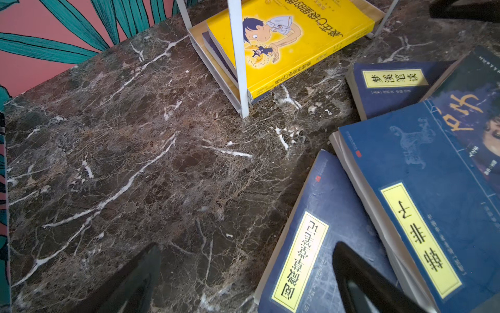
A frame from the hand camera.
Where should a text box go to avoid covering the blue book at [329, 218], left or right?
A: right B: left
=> B
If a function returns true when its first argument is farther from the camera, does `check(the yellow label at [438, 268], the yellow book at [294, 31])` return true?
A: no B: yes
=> A
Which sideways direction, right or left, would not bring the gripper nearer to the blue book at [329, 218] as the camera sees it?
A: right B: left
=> B
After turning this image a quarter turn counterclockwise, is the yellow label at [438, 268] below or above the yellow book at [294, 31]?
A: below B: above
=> B
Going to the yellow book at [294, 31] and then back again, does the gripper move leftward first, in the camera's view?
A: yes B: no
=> B
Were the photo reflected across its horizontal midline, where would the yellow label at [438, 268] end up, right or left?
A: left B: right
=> B
